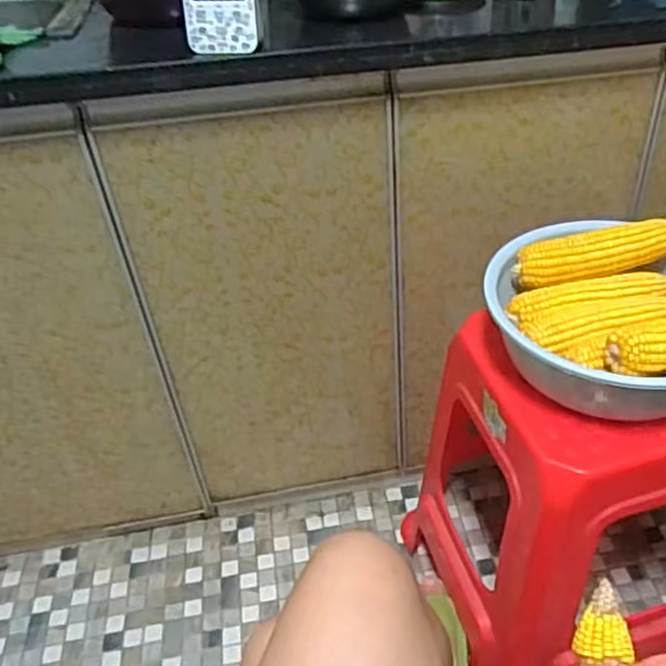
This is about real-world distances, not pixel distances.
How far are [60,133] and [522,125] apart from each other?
0.532 metres

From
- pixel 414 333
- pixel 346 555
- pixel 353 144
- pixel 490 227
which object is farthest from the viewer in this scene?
pixel 414 333

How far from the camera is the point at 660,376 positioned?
0.634 m

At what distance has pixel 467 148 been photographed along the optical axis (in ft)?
2.800

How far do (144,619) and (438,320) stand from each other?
0.655 m

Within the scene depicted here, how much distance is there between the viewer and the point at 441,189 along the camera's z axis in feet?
2.906

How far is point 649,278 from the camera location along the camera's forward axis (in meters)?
0.780

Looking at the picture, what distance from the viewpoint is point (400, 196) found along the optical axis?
880mm

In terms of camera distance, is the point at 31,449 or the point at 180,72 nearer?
the point at 180,72

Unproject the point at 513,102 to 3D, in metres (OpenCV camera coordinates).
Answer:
(0.219, -0.279, 0.825)

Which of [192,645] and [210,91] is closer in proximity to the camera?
[210,91]

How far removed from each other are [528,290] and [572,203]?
20.8 centimetres

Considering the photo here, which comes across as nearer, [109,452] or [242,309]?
[242,309]

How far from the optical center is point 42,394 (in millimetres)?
991

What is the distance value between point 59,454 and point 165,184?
18.40 inches

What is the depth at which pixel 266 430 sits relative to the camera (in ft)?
3.670

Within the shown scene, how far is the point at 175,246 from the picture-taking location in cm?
87.5

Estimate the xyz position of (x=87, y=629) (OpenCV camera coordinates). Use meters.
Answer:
(-0.378, 0.460, 1.105)

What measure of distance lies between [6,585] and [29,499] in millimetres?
193

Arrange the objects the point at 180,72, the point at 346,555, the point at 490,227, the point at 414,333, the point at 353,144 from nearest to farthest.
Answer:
the point at 346,555 → the point at 180,72 → the point at 353,144 → the point at 490,227 → the point at 414,333

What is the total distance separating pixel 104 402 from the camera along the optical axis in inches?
40.23

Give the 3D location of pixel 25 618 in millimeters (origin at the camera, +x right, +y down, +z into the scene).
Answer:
(-482, 451, 1133)

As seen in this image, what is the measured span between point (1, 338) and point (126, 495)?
0.354 m
